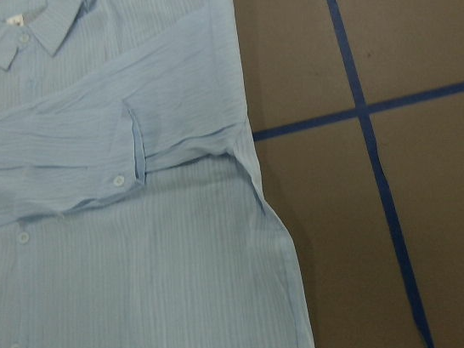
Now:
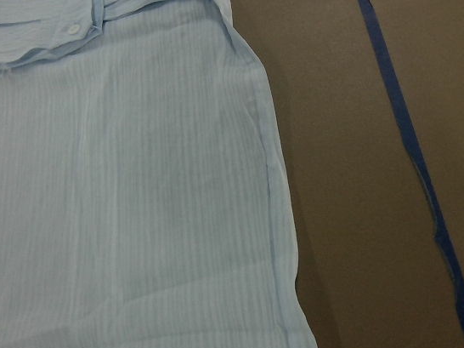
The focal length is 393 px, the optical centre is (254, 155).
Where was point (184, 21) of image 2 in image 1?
[218, 178]
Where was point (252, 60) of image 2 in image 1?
[281, 228]
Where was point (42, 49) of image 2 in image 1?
[91, 200]
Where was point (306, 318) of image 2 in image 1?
out of view
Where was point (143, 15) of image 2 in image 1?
[181, 169]
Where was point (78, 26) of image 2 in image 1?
[123, 178]
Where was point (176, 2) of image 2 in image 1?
[210, 159]
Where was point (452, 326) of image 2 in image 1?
out of view
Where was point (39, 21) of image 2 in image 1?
[86, 165]
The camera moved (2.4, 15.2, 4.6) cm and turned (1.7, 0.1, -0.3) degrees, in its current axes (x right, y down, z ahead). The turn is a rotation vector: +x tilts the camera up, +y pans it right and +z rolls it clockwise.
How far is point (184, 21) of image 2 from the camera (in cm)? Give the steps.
In image 1: (218, 178)
Lens distortion: small
Without the rotation = (218, 178) rotated by (-1.7, -0.1, 0.3) degrees = (217, 190)
Disparity in y = 190 − 21 = 169 px
Pixels from centre = 190 − 155 = 35 px
Depth = (focal length × move down − pixels from centre × move ahead) / disparity = (393 × 15.2 − 35 × 4.6) / 169 = (5973.6 − 161) / 169 = 5812.6 / 169 = 34.4 cm
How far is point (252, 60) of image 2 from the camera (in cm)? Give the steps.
In image 1: (281, 228)
Lens distortion: small
Without the rotation = (281, 228) rotated by (-1.7, -0.1, 0.3) degrees = (280, 240)
Disparity in y = 240 − 60 = 180 px
Pixels from centre = 240 − 155 = 85 px
Depth = (focal length × move down − pixels from centre × move ahead) / disparity = (393 × 15.2 − 85 × 4.6) / 180 = (5973.6 − 391) / 180 = 5582.6 / 180 = 31.0 cm
